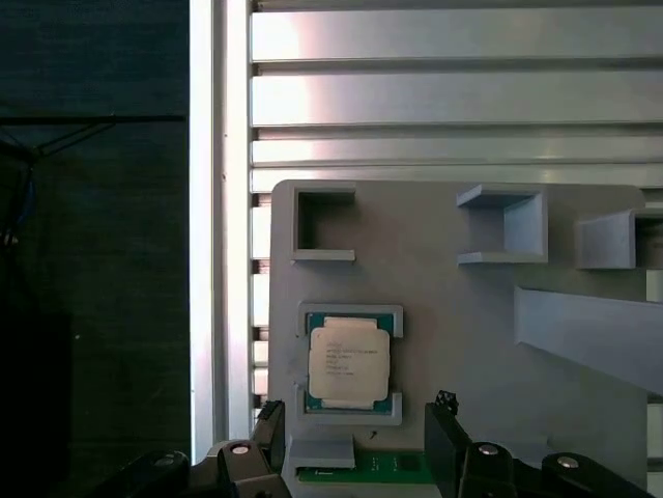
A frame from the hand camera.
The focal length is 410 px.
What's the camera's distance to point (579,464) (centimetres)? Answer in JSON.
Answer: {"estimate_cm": 10}
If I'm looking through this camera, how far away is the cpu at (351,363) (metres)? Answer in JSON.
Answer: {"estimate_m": 0.22}
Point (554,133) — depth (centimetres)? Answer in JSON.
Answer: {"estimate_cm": 24}
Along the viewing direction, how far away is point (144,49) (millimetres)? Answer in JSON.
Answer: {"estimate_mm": 1111}
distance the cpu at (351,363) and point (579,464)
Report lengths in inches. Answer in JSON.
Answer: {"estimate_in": 5}
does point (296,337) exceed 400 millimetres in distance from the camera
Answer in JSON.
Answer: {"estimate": false}
